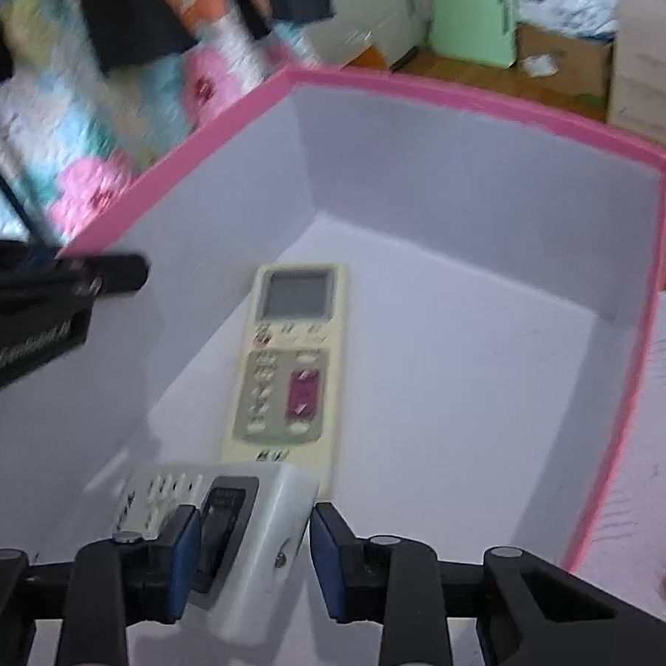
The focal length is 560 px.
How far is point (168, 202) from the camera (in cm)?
24.6
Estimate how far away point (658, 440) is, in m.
0.215
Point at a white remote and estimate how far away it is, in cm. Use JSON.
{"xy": [286, 410], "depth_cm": 25.7}
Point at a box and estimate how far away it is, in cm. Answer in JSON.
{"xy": [570, 65], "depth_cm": 150.1}
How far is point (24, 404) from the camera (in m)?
0.224
